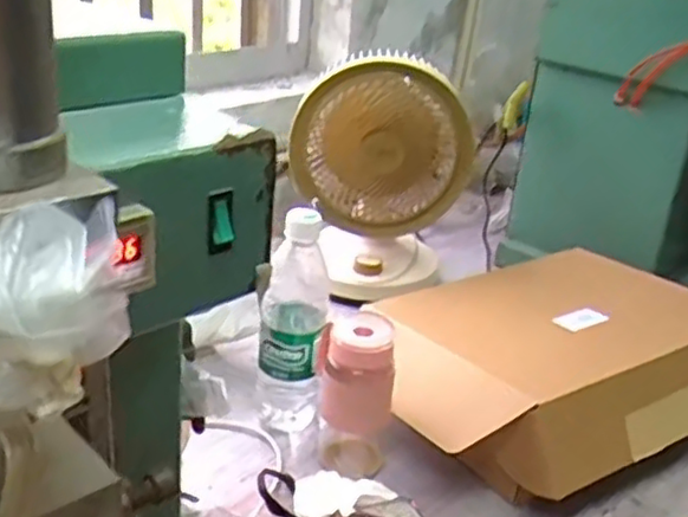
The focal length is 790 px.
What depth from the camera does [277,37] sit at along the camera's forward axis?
57.70 inches

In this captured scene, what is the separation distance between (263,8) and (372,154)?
586 mm

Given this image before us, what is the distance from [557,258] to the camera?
1.11 m

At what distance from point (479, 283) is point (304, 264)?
0.50 m

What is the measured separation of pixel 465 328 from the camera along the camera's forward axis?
1.24m

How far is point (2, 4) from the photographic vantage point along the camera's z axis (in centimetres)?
19.1

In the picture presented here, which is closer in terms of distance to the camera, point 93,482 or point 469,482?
point 93,482

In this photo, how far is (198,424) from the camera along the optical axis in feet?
1.71

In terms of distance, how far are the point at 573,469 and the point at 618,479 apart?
107 millimetres

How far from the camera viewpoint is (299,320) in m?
0.81

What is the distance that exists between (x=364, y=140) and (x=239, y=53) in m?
0.60

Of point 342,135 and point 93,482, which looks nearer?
point 93,482

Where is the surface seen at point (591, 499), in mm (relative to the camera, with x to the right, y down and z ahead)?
(238, 232, 763)

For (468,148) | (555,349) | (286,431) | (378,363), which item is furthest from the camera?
(555,349)

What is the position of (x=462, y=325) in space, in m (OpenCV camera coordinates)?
(0.186, 0.105, 1.239)

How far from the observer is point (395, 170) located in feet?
3.40

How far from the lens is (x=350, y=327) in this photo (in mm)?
730

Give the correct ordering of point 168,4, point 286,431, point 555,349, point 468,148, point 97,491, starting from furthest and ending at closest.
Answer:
point 168,4 > point 555,349 > point 468,148 > point 286,431 > point 97,491

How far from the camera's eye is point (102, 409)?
0.41 metres

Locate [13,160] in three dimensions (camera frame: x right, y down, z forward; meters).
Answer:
(-0.086, -0.026, 0.206)

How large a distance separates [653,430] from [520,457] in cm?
15.7

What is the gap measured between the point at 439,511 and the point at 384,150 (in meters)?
0.47

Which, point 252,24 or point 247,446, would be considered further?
point 252,24
